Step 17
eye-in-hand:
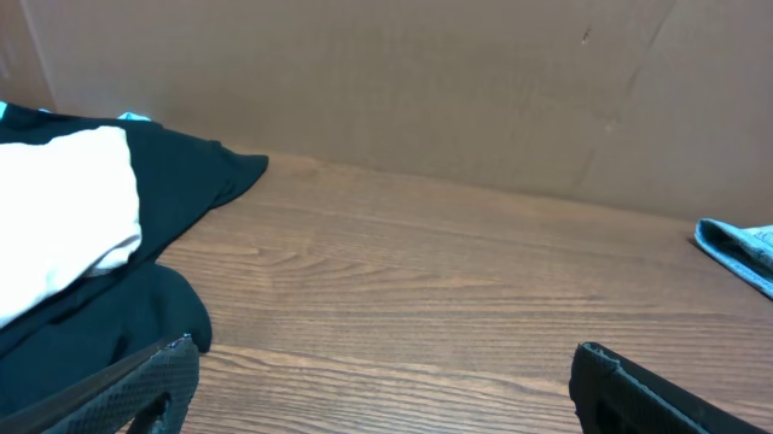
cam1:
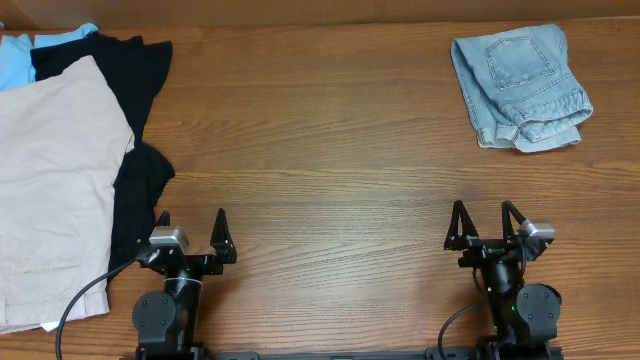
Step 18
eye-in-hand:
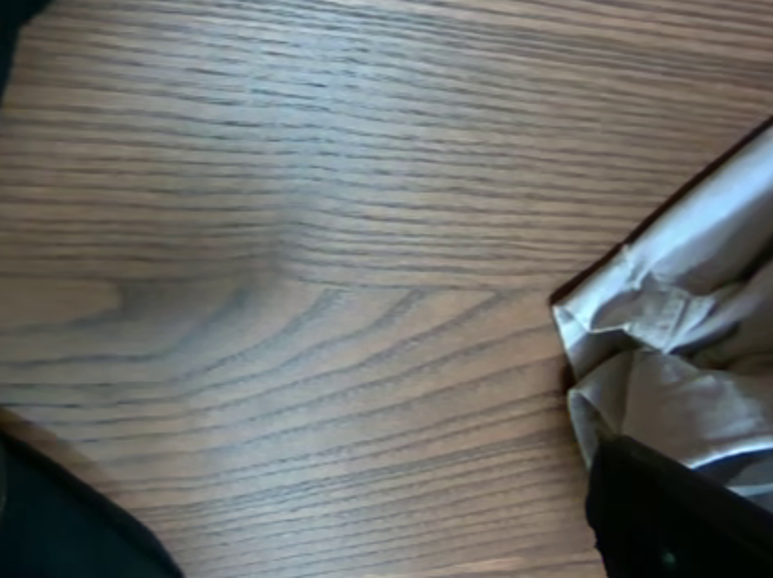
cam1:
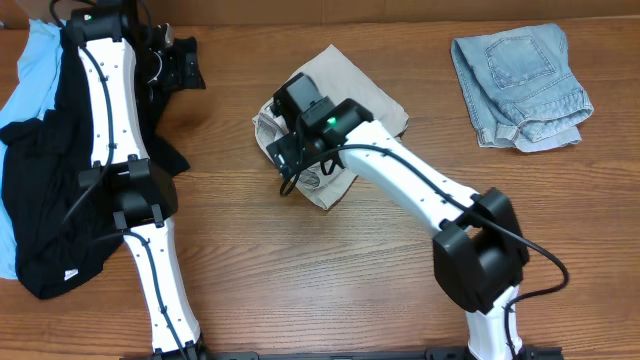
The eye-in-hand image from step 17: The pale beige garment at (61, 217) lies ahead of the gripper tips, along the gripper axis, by 21.0 cm.
